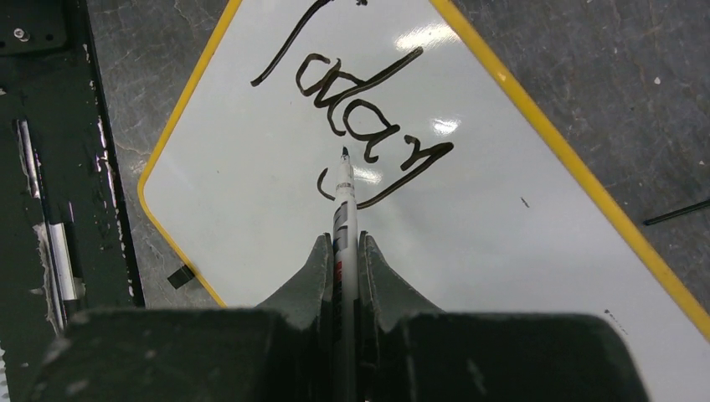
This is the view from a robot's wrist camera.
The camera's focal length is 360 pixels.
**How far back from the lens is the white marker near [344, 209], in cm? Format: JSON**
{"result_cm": 14.9}

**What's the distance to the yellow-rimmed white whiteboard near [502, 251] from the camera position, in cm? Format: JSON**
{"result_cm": 17.7}

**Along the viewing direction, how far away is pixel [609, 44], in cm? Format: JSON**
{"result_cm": 37.8}

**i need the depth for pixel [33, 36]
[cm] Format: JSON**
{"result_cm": 32.3}

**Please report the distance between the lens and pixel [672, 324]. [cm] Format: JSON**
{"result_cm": 15.5}

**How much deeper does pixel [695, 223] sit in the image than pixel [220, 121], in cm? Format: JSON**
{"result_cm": 14.7}

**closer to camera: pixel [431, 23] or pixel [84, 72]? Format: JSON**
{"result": "pixel [431, 23]"}

